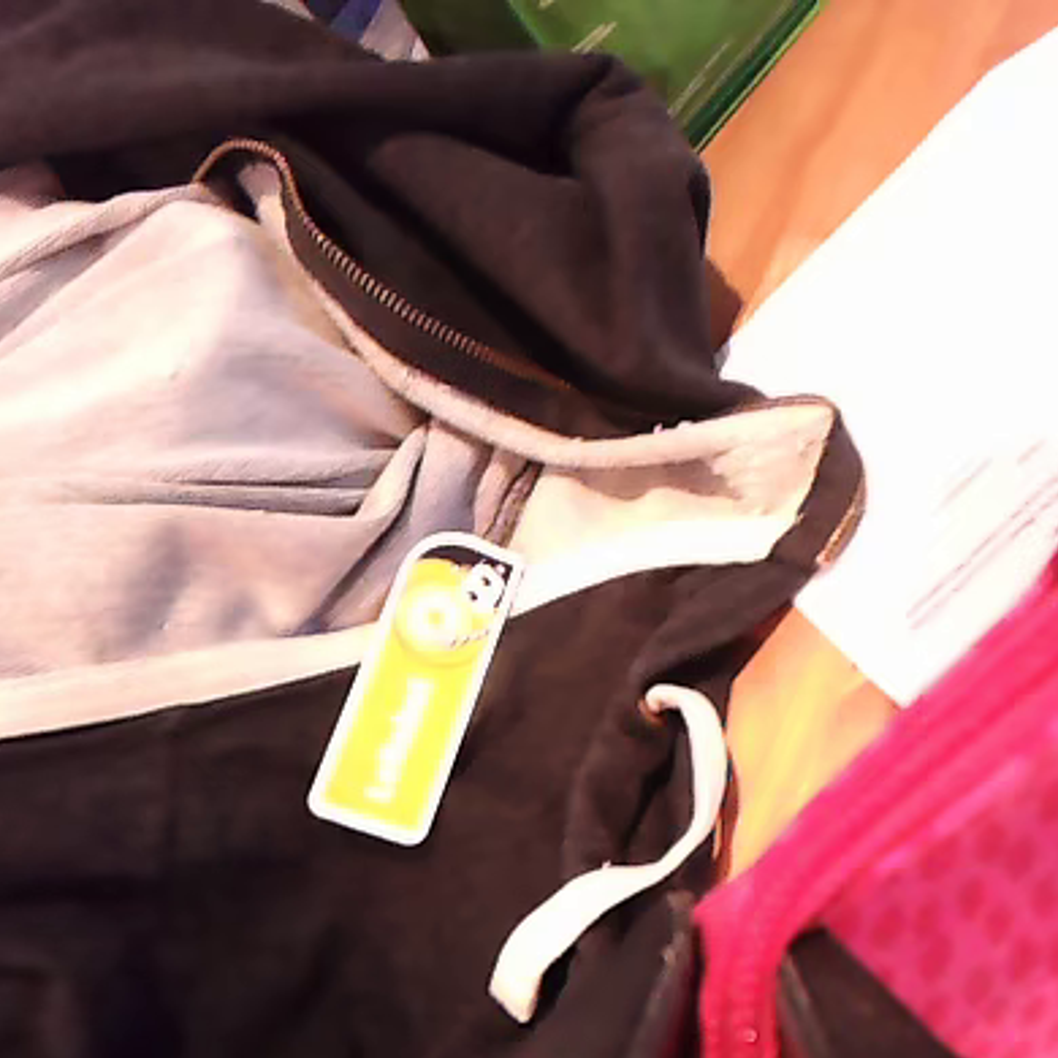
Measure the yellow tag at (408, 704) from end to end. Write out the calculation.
Actual size: about 10.1 cm
Edges: (362, 832), (469, 536)
Apparent size = sqrt((469 - 362)^2 + (832 - 536)^2) = 315 px
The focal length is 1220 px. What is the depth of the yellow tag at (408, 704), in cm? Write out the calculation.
Distance = focal length * actual size / apparent size = 1220 * 10.1 / 315 = 39.1 cm
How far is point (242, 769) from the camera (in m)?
0.359
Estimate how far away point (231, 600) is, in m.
0.363
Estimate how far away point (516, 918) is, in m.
0.357
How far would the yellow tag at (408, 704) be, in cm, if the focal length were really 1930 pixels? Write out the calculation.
Distance = focal length * actual size / apparent size = 1930 * 10.1 / 315 = 61.9 cm
